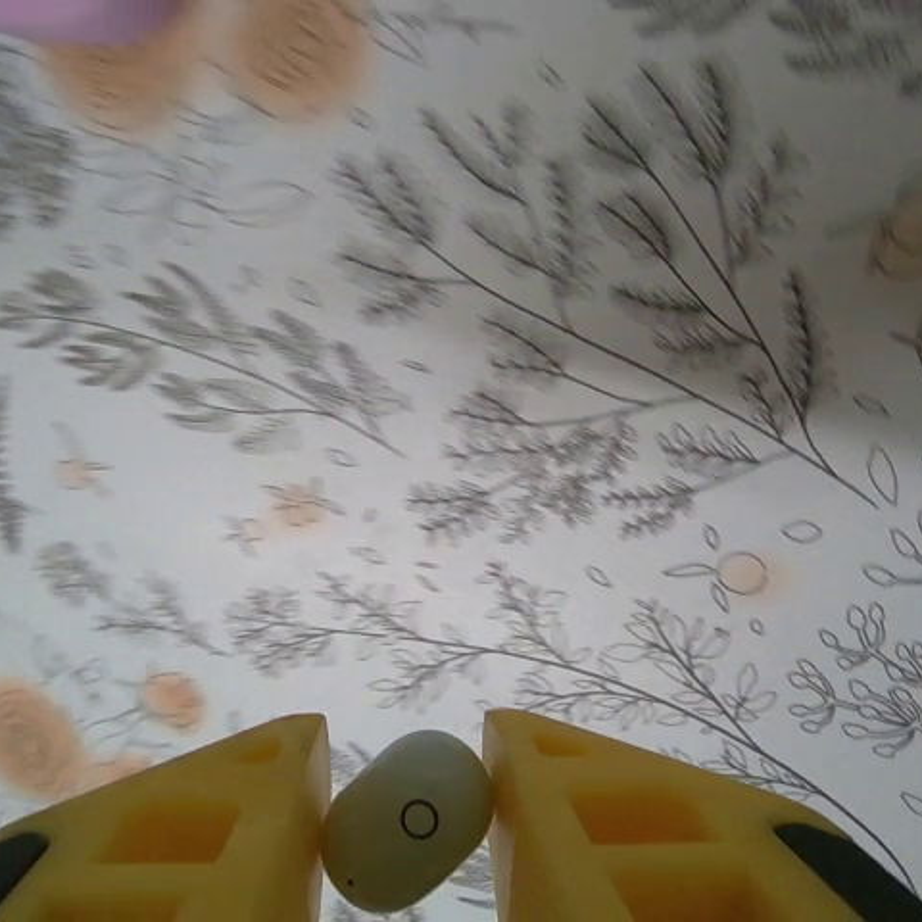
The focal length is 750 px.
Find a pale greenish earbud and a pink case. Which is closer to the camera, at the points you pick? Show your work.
Pale greenish earbud: pixel (412, 817), depth ≈ 8.0 cm
Pink case: pixel (125, 29), depth ≈ 14.8 cm
Depths: 8.0 < 14.8
Closer to the camera: pale greenish earbud
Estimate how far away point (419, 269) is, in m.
0.154
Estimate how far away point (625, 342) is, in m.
0.145
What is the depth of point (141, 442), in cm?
18.4
